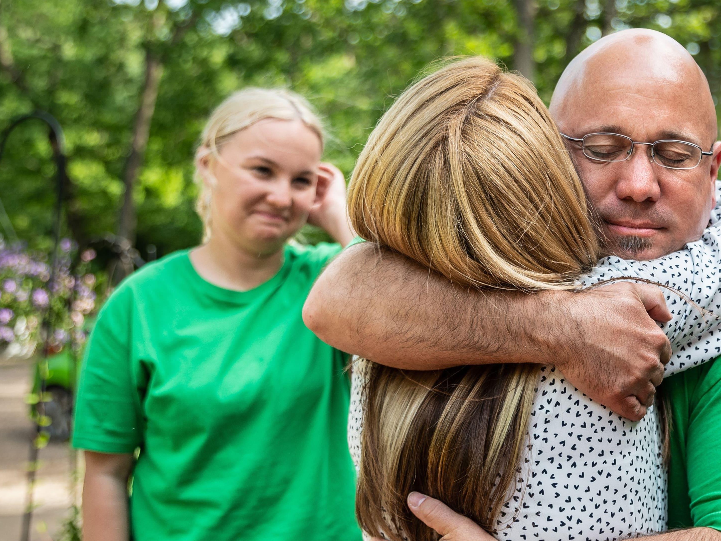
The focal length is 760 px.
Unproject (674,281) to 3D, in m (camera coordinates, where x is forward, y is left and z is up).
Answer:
(1.16, -0.48, -0.02)

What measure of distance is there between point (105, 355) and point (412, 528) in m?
0.94

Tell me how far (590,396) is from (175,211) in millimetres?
17220

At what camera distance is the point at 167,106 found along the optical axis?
11.9 meters

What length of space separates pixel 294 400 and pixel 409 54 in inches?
239

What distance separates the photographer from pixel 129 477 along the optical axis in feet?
6.48

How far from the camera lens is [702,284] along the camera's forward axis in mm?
1149

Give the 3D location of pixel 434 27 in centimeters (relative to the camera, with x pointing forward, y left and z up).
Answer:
(725, -71, 231)

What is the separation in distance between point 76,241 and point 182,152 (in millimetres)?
2325

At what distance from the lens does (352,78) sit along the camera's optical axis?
10.3m

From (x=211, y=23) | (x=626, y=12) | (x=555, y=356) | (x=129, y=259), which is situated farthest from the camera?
(x=211, y=23)

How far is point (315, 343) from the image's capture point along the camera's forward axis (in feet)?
6.18

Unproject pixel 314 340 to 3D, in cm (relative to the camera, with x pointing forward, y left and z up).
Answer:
(189, 11, -17)

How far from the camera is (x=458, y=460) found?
3.82 ft

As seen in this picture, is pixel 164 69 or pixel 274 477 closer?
pixel 274 477

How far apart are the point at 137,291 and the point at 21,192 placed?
14562 millimetres

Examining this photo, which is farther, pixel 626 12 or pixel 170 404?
pixel 626 12

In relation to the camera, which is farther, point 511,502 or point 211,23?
point 211,23

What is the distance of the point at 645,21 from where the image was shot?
23.1 feet

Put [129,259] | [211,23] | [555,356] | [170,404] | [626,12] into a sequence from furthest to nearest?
[211,23]
[626,12]
[129,259]
[170,404]
[555,356]

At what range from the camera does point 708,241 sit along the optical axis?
1.27 metres

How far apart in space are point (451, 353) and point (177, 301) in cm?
97

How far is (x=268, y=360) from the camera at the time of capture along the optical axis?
1839mm
